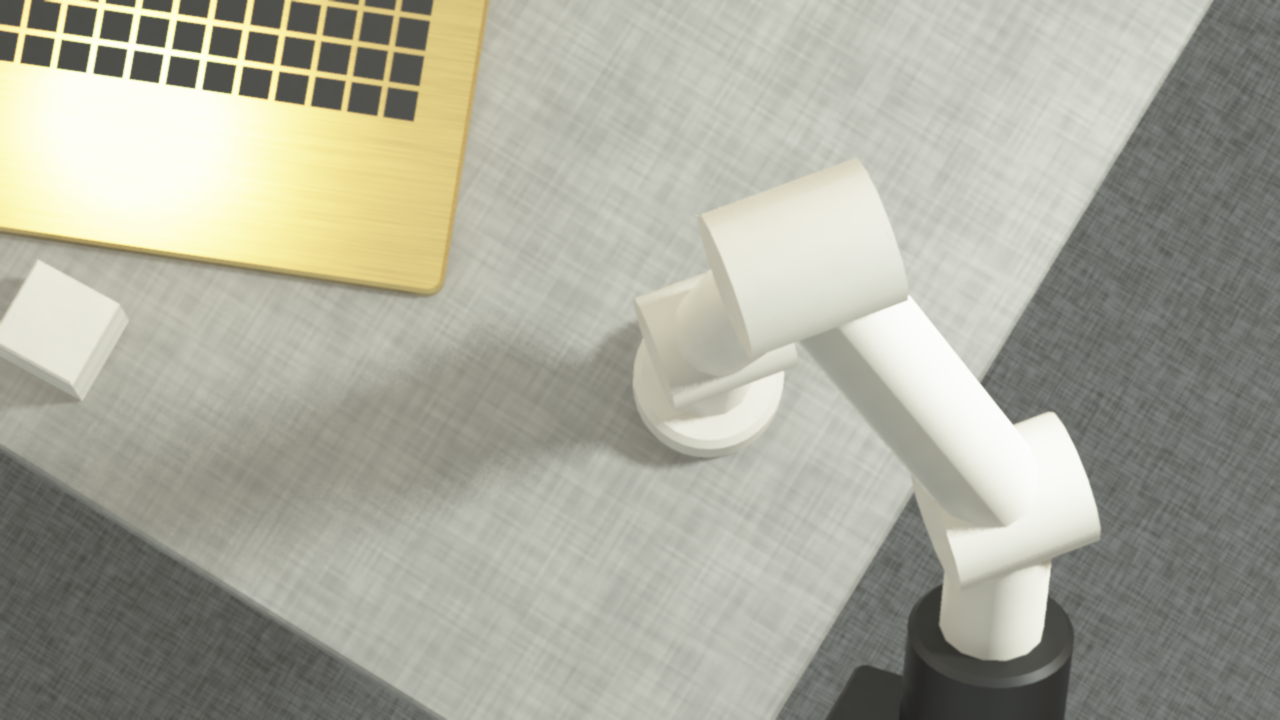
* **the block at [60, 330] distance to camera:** 2.11 metres
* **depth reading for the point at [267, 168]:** 2.17 metres
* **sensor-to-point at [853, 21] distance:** 2.20 metres
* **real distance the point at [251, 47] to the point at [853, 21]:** 0.31 metres
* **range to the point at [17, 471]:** 2.86 metres
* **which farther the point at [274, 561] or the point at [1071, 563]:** the point at [1071, 563]
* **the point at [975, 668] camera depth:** 1.79 metres
